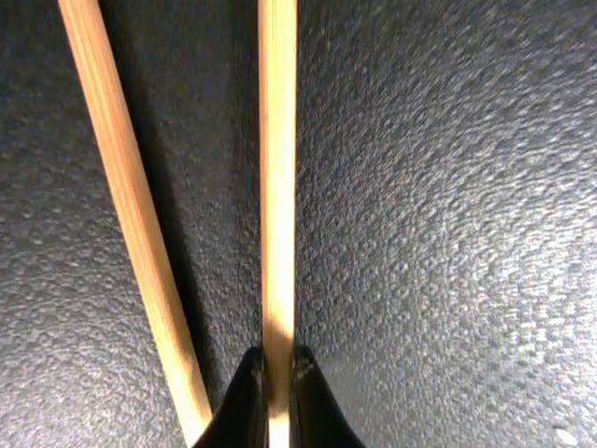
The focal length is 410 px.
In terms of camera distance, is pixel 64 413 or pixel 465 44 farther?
pixel 64 413

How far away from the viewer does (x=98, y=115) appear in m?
0.078

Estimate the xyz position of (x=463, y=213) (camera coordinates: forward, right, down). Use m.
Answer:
(0.090, 0.036, -0.002)

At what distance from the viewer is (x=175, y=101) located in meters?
0.082

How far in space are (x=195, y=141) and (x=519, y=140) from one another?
0.222 ft

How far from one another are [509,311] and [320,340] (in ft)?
0.149

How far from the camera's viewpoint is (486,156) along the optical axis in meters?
0.086

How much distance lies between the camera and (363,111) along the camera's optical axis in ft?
0.274

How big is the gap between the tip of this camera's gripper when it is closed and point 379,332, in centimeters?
2.6

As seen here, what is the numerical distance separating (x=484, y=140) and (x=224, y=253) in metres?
0.061

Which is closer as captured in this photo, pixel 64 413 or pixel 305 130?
pixel 305 130

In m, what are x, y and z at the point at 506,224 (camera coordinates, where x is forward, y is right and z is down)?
(0.091, 0.046, 0.000)

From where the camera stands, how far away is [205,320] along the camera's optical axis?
9.7 cm

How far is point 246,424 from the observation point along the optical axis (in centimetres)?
6.3

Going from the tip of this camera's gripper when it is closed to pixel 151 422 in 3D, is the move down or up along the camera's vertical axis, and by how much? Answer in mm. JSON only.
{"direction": "down", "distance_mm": 19}

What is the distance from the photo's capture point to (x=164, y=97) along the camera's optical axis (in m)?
0.082

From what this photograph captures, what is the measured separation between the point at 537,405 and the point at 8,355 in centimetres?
13.6

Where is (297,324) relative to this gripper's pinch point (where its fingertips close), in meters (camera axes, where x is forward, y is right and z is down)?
(0.003, 0.004, -0.010)

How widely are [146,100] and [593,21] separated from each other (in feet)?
0.293

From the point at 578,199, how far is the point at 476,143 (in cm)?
2.7

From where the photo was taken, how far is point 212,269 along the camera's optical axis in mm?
93

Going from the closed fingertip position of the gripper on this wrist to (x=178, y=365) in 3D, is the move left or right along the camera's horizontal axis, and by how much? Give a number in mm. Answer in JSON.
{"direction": "left", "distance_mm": 24}

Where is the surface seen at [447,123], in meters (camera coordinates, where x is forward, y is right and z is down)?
(0.084, 0.031, -0.021)

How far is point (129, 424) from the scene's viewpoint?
0.349 ft
